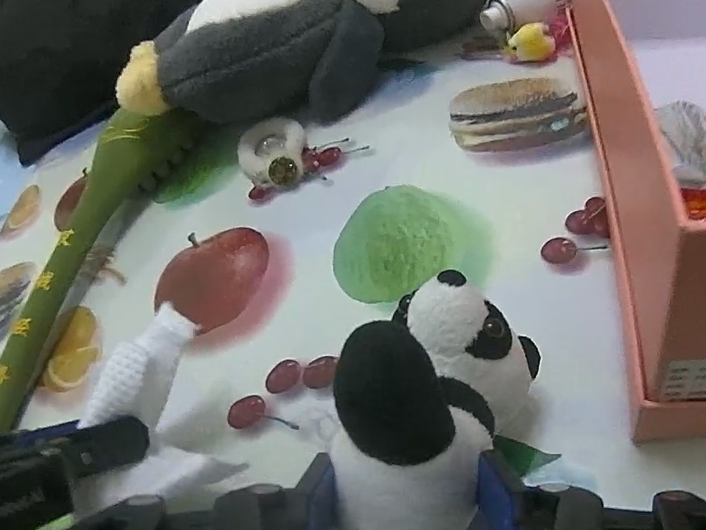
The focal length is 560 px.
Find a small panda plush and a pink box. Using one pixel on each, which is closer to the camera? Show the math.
Small panda plush: at (409, 441), depth ≈ 12.4 cm
Pink box: at (692, 4), depth ≈ 33.9 cm
Comparison: 12.4 < 33.9
Closer: small panda plush
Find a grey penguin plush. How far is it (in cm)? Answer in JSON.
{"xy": [280, 37], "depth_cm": 35.1}
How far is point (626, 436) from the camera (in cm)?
21.9
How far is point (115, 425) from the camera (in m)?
0.20
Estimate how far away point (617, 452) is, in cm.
21.6
